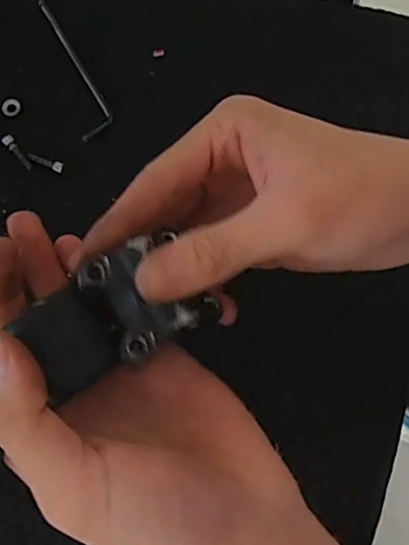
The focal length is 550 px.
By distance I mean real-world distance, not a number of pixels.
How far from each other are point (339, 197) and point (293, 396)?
146 millimetres

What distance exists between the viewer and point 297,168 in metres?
0.195

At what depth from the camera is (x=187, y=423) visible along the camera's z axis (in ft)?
0.694

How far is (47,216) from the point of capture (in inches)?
12.96

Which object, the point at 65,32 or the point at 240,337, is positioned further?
the point at 65,32

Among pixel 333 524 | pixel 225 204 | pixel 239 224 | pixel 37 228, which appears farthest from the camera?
pixel 333 524

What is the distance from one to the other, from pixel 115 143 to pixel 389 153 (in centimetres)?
18.6

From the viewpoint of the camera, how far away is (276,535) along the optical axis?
0.192 m

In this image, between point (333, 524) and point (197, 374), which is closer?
point (197, 374)

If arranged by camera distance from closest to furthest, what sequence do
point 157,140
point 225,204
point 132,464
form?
point 132,464
point 225,204
point 157,140

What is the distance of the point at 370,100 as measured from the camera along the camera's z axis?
360 mm

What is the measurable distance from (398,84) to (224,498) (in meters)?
0.297

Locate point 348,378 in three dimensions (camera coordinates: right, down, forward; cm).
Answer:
(7.9, 5.8, 30.7)

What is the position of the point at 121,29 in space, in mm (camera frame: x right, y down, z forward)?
(-56, -164, 365)

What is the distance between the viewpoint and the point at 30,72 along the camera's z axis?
354mm

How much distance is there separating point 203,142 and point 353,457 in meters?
0.188

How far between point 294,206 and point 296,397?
14.6cm

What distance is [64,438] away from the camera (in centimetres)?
17.5

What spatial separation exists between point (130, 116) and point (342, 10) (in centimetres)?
16.6

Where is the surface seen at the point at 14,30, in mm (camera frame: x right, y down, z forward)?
(-129, -164, 363)

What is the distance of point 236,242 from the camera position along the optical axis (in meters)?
0.193

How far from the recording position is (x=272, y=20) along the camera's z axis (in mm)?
376

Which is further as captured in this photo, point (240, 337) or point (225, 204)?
point (240, 337)
